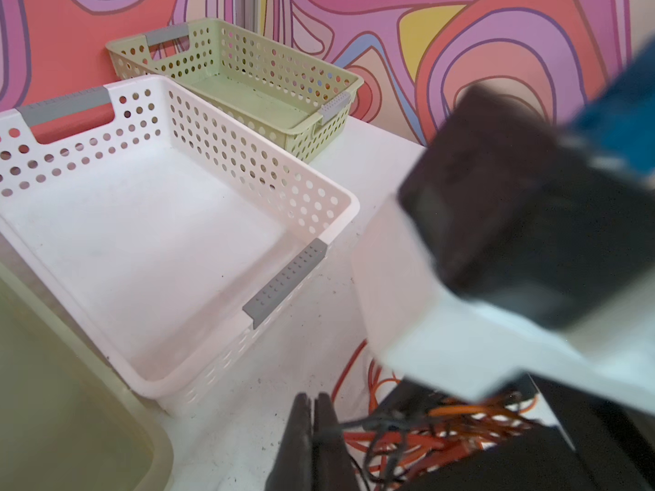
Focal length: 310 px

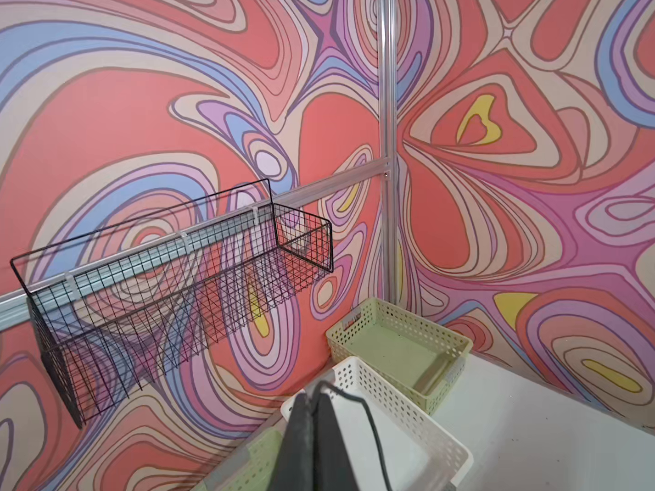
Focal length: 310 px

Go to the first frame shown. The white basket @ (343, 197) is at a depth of 28 cm.
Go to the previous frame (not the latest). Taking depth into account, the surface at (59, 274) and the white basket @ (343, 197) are 26 cm apart.
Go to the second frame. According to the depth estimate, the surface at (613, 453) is 59 cm from the camera.
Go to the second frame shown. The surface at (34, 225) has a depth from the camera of 37 cm.
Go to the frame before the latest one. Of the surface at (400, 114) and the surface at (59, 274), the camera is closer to the surface at (59, 274).
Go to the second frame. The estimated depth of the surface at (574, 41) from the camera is 54 cm.
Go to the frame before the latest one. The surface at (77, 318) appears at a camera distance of 16 cm.
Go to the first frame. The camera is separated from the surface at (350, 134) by 51 cm.
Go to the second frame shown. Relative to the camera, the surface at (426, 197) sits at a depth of 83 cm.
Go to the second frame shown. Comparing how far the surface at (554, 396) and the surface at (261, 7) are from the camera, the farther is the surface at (554, 396).
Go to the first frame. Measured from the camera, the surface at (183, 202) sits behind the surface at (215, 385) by 10 cm.
